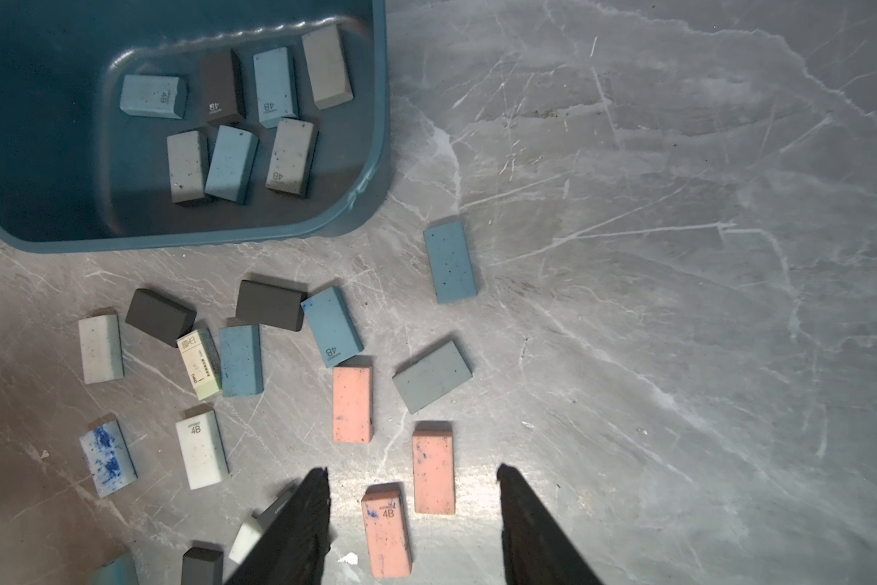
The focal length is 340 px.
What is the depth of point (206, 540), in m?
0.239
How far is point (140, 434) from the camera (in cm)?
24.9
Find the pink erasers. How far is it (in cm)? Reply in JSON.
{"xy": [351, 404], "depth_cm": 21.6}
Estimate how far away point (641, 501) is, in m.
0.199
